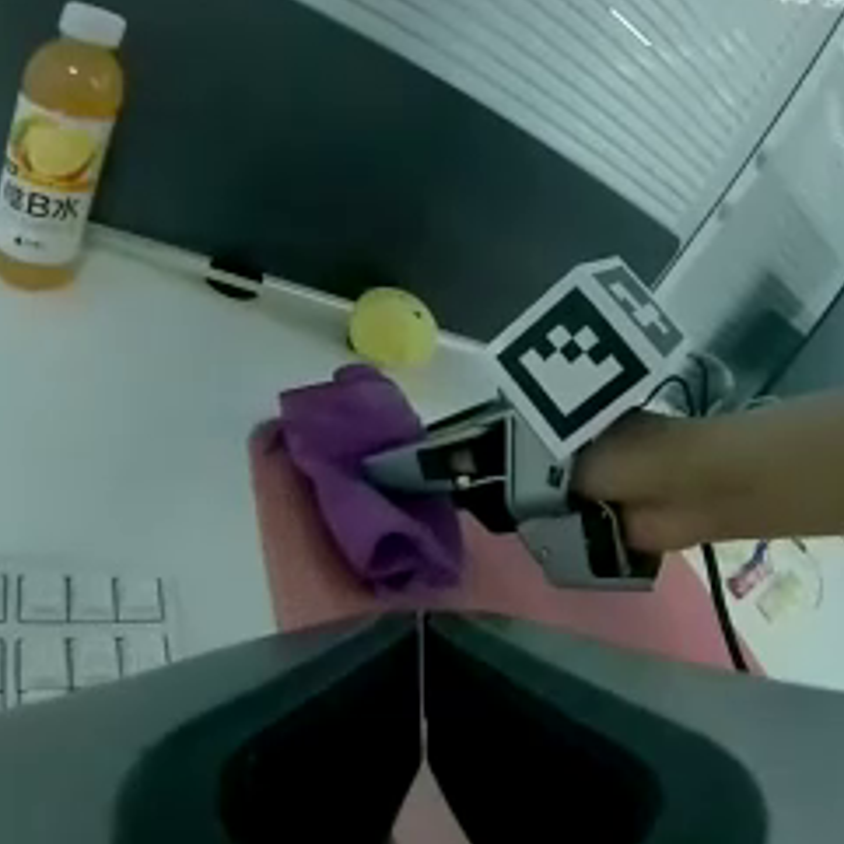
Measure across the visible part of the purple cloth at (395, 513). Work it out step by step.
True size ≈ 15.2 cm
Edge pixels: (321, 385), (440, 591)
Size in the image = √((440 - 321)² + (591 - 385)²) = 238 px
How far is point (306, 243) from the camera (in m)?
0.489
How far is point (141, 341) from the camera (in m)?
0.356
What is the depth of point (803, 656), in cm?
46.2
